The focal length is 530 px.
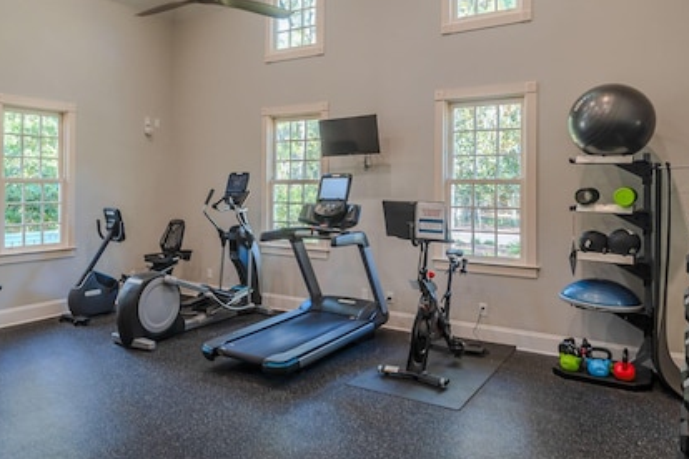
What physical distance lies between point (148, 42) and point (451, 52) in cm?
435

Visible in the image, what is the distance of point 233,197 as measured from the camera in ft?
21.2

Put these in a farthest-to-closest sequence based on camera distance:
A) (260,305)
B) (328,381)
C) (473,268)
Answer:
1. (260,305)
2. (473,268)
3. (328,381)

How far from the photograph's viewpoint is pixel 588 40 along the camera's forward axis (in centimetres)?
521

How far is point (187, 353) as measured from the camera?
205 inches

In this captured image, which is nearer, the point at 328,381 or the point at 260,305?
the point at 328,381

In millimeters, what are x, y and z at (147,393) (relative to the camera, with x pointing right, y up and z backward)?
(-1560, -1280, -4161)

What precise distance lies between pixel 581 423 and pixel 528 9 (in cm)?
379

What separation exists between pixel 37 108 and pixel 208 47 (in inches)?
98.8

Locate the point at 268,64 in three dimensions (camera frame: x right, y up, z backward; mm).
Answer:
(-1022, 2218, -6885)

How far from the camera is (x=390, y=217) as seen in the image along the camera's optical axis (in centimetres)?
526

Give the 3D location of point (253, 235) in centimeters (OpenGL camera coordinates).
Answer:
(-124, -7, -712)

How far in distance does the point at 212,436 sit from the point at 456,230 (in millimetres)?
3572

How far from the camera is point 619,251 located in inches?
189

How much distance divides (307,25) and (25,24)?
11.3 feet

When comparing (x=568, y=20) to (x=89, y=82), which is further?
(x=89, y=82)

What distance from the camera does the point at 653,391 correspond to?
4.68 m

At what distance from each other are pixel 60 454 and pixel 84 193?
427 centimetres

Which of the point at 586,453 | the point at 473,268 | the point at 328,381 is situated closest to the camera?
the point at 586,453

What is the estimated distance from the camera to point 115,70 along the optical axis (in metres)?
6.87

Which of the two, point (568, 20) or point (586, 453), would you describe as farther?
point (568, 20)

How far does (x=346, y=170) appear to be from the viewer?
21.3ft

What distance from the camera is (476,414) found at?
407 centimetres
